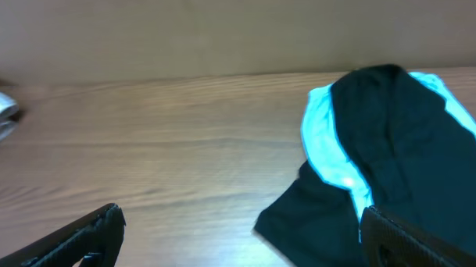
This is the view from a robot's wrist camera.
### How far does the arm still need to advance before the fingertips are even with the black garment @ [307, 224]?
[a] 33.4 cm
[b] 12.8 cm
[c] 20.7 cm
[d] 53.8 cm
[c]

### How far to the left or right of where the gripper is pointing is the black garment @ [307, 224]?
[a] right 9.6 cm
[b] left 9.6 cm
[a]

